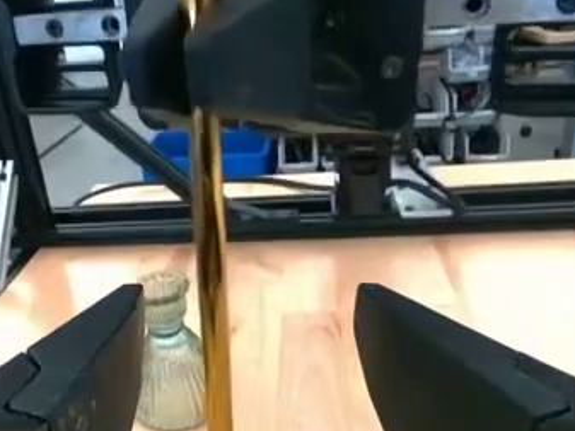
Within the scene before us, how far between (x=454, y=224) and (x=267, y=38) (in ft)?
1.632

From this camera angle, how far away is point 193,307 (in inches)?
18.65

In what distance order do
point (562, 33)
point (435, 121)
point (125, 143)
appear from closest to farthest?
point (562, 33), point (125, 143), point (435, 121)

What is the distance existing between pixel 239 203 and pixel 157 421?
278 millimetres

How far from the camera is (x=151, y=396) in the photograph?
346 mm

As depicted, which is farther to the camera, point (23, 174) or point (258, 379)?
point (23, 174)

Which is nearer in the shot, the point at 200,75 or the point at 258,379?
the point at 200,75

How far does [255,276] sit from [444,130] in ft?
5.834

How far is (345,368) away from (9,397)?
0.357 m

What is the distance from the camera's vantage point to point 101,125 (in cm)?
52.6

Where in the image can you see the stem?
[205, 242]

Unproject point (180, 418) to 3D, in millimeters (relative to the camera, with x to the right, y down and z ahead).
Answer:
(-69, 130, 346)

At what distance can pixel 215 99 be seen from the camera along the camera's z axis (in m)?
0.087

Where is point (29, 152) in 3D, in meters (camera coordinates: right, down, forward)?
(-0.273, -0.067, 0.547)

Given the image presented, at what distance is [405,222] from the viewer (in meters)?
0.566

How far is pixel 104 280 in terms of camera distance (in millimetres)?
520

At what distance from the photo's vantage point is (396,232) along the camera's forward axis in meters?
0.570

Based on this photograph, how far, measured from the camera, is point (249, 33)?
3.62 inches
